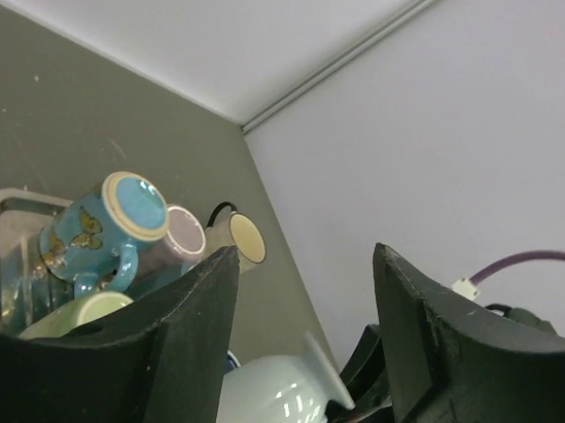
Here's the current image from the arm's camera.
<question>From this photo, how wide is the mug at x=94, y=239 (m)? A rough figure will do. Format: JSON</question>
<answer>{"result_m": 0.09}</answer>
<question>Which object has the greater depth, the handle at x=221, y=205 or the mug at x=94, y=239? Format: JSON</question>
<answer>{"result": "handle"}</answer>
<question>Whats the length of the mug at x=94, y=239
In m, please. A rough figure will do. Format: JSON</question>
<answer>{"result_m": 0.14}</answer>
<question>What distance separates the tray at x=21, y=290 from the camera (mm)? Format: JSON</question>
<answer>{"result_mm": 387}</answer>
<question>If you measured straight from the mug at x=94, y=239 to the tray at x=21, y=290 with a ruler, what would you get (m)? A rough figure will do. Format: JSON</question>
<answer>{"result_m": 0.08}</answer>
